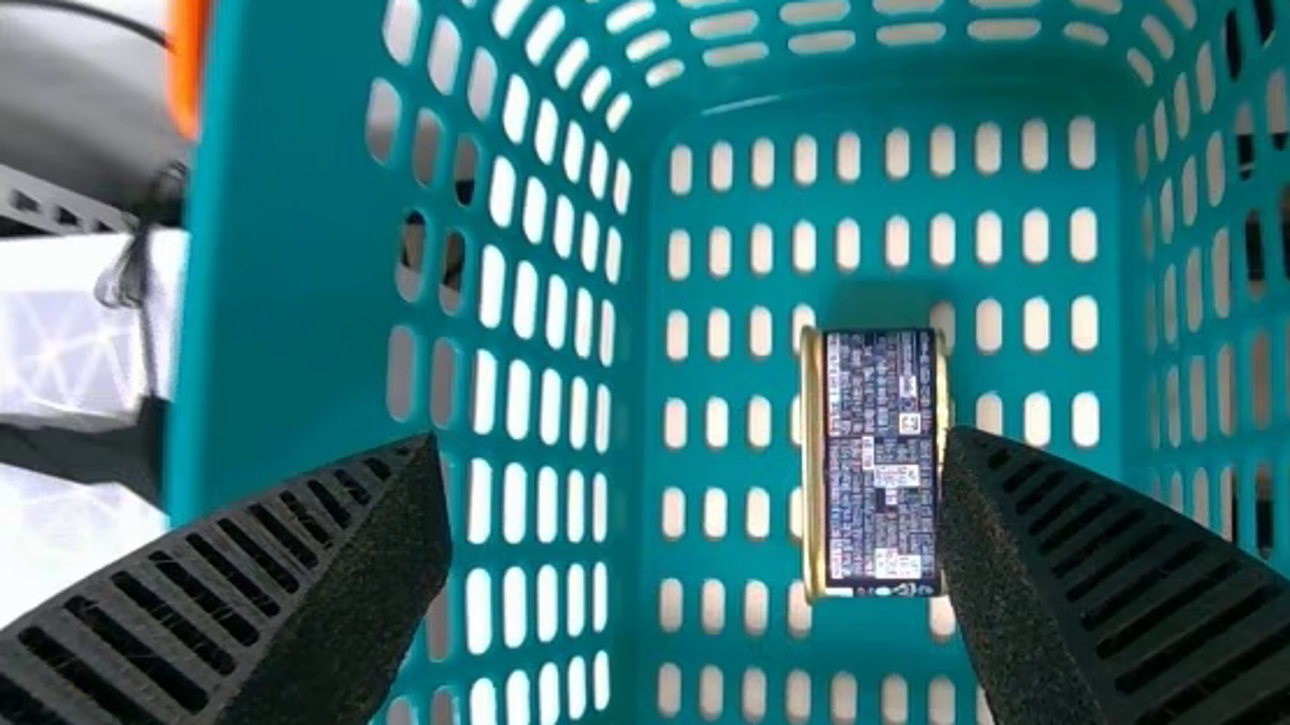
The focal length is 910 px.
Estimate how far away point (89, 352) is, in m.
0.481
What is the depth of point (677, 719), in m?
0.375
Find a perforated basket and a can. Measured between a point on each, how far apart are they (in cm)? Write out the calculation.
Perforated basket: pixel (545, 166), depth ~ 31.8 cm
Can: pixel (875, 386), depth ~ 31.3 cm
Difference across the image ~ 13.9 cm
Depth difference = 31.8 - 31.3 = 0.5 cm
Distance = sqrt(difference across the image**2 + depth difference**2) = sqrt(13.9**2 + 0.5**2) = 13.9 cm
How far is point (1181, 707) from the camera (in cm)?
8.3
